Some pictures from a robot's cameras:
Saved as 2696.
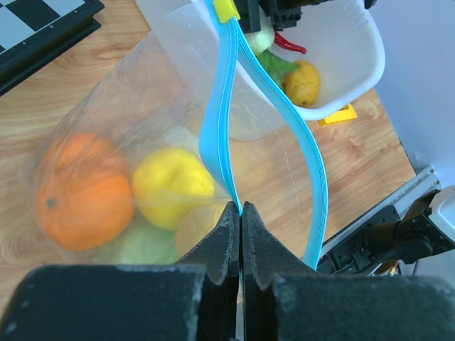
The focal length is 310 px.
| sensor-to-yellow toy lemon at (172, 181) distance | 0.260 m |
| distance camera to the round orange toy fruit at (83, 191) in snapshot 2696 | 0.242 m |
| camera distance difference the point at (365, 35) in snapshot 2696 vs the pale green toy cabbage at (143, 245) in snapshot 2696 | 0.182 m |
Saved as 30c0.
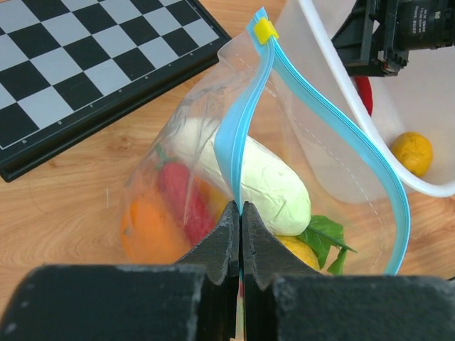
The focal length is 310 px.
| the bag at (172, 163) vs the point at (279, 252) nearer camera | the point at (279, 252) |
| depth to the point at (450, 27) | 0.317 m |
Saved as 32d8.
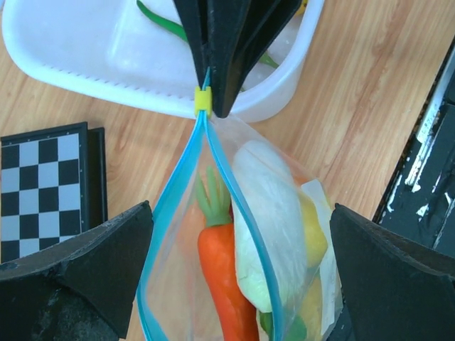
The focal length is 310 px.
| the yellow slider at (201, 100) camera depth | 0.148 m |
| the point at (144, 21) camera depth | 0.471 m |
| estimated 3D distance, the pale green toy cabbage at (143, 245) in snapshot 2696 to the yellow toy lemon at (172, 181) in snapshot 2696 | 0.062 m |
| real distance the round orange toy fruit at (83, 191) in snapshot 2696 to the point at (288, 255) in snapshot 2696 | 0.203 m |
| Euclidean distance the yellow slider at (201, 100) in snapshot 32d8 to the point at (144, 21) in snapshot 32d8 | 0.392 m |
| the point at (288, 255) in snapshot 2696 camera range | 0.085 m |
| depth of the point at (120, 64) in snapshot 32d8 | 0.475 m |
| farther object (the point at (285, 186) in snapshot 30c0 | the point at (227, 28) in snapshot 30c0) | the point at (227, 28) in snapshot 30c0 |
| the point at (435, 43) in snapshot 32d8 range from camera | 0.352 m |
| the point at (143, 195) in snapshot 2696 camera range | 0.259 m |
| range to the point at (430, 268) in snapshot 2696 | 0.592 m |
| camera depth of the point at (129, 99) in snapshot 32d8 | 0.291 m |
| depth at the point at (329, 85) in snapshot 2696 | 0.494 m |
